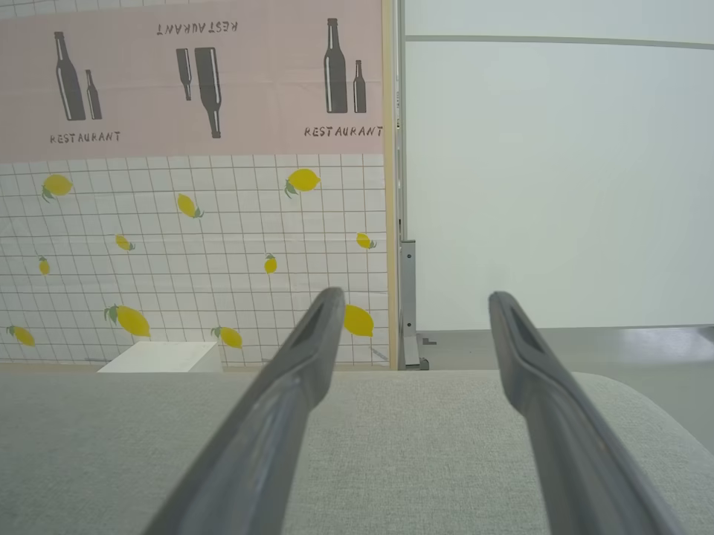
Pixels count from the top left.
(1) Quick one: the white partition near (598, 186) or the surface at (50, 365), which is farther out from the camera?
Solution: The surface at (50, 365)
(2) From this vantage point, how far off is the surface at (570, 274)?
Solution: 1048 millimeters
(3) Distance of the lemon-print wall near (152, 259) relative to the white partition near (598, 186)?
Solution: 1210 millimeters
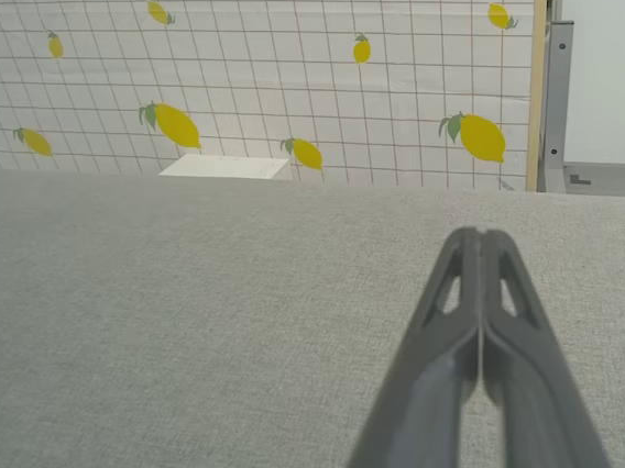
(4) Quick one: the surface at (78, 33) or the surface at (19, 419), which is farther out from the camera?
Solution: The surface at (78, 33)
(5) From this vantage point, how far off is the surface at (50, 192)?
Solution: 556 millimeters
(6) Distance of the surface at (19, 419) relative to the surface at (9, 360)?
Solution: 49 millimeters
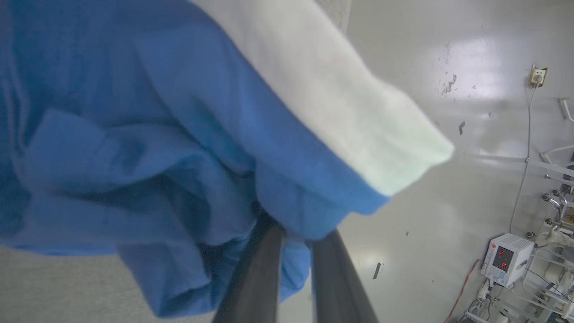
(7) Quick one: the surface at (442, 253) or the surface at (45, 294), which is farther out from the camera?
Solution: The surface at (442, 253)
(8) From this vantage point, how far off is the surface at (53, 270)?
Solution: 107 millimeters
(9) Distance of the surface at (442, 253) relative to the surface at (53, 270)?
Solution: 1086 millimeters
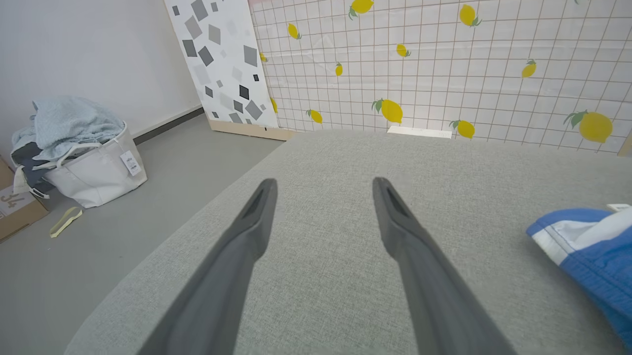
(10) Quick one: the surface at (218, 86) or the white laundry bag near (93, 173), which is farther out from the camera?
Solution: The surface at (218, 86)
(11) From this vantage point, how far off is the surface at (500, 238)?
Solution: 225 millimeters
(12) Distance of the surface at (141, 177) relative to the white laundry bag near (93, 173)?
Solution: 208 millimeters
